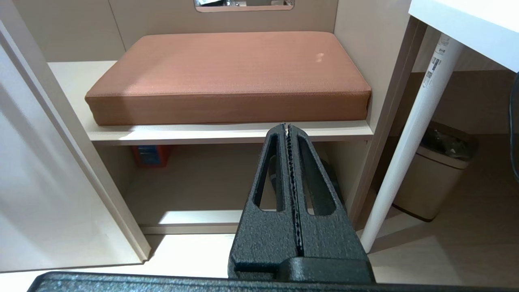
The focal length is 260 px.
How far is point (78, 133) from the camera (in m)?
0.53
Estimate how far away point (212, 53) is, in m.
0.77
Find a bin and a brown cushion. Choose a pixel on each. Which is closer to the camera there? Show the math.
Bin: at (447, 148), depth ≈ 74.8 cm
Brown cushion: at (229, 77), depth ≈ 65.1 cm
Comparison: 65.1 < 74.8
Closer: brown cushion
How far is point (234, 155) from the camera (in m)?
1.09
